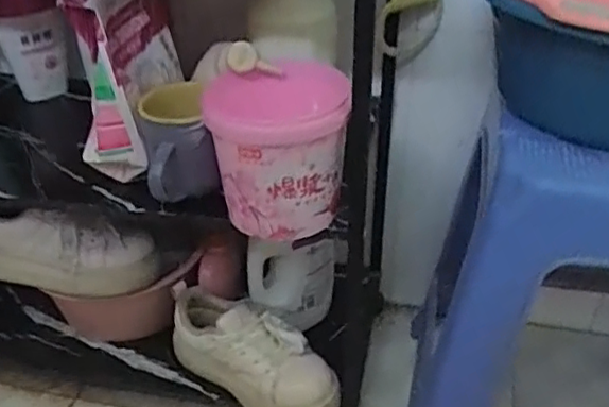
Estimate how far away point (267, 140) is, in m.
0.60
